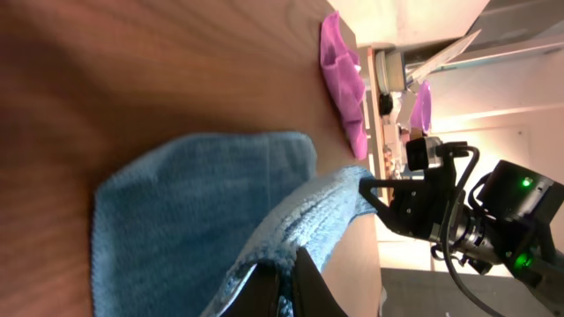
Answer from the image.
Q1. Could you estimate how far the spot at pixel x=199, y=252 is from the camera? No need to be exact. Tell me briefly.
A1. Depth: 18cm.

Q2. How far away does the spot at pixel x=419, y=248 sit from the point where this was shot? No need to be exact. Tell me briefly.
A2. Its depth is about 322cm.

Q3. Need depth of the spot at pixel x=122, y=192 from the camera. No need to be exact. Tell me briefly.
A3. It's about 14cm away.

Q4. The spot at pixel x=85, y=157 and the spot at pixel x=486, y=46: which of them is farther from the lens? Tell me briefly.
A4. The more distant is the spot at pixel x=486, y=46.

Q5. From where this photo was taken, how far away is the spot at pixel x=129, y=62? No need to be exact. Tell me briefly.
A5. I'd say 15cm.

